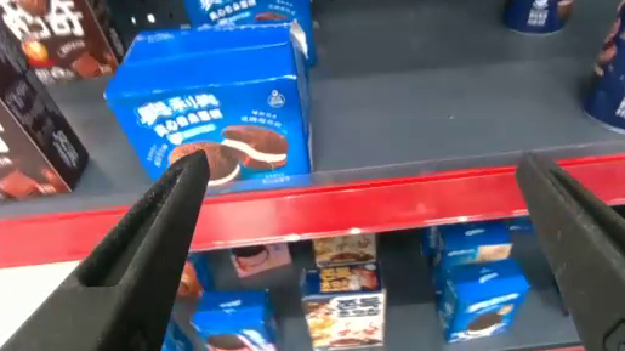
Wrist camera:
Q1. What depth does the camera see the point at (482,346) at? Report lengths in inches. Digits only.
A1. 23.1

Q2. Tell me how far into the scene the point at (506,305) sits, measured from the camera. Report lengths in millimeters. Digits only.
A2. 530

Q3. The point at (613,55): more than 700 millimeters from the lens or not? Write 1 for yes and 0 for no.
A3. 0

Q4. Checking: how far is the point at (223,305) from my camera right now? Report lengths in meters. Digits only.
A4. 0.541

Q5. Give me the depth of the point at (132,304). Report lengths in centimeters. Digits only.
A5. 7.7

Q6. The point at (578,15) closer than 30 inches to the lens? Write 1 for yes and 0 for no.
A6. 1

